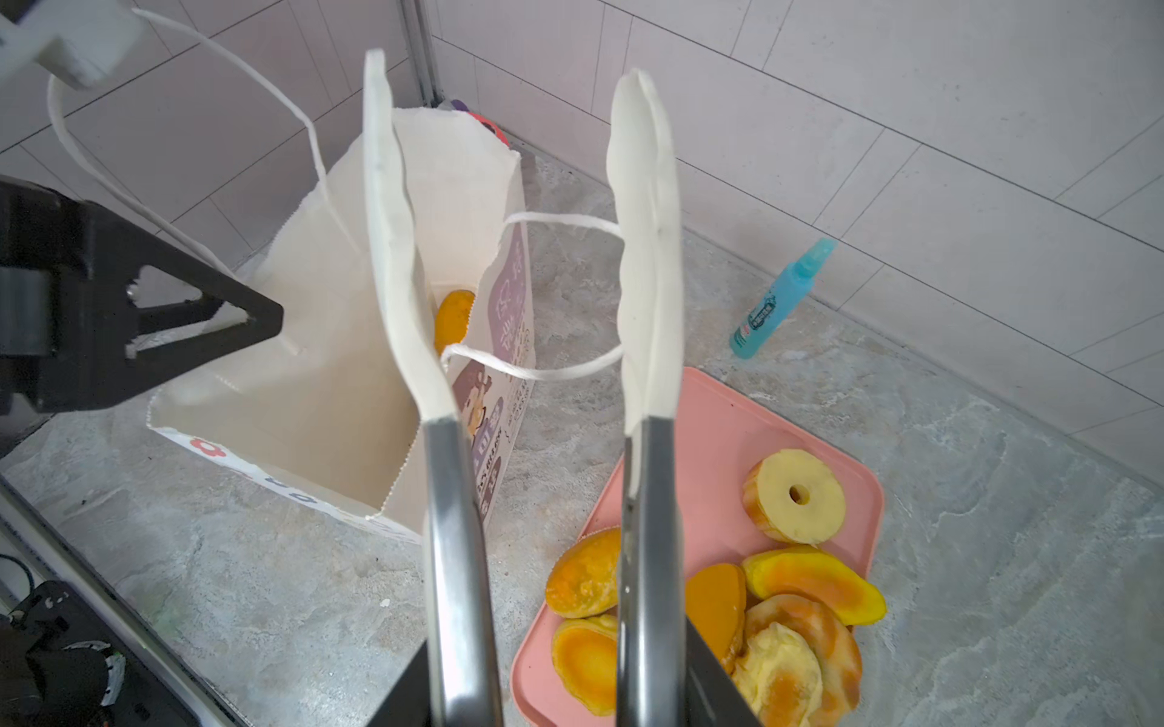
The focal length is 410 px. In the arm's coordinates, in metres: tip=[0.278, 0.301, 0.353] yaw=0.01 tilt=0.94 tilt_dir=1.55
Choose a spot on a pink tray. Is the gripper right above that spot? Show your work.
Pink tray: at (729, 432)
Spot straight below the gripper: (544, 621)
Offset right in the image: about 0.215 m
Offset up in the image: about 0.179 m
Image right, in the arm's axes = (cos(yaw), sin(yaw)) = (cos(0.01), sin(0.01)) = (1.000, 0.010)
Image up, in the arm's axes = (-sin(yaw), cos(yaw)) = (-0.010, 1.000)
Move = offset right * image right + offset up * image up = 0.215 * (1.000, 0.010) + 0.179 * (-0.010, 1.000) = (0.213, 0.181) m
Goal = tip + move = (0.278, 0.301) + (0.213, 0.181) = (0.491, 0.482) m
Distance to move = sqrt(0.213^2 + 0.181^2) = 0.280 m
Lined up (within 0.02 m)? 0.280 >= 0.02, so no
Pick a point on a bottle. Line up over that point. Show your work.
Bottle: at (790, 289)
Spot straight below the gripper: (544, 621)
Offset right in the image: about 0.247 m
Offset up in the image: about 0.278 m
Image right, in the arm's axes = (cos(yaw), sin(yaw)) = (cos(0.01), sin(0.01)) = (1.000, 0.010)
Image up, in the arm's axes = (-sin(yaw), cos(yaw)) = (-0.010, 1.000)
Move = offset right * image right + offset up * image up = 0.247 * (1.000, 0.010) + 0.278 * (-0.010, 1.000) = (0.244, 0.280) m
Goal = tip + move = (0.278, 0.301) + (0.244, 0.280) = (0.522, 0.581) m
Distance to move = sqrt(0.244^2 + 0.280^2) = 0.371 m
Lined up before moving (within 0.02 m)? 0.371 >= 0.02, so no
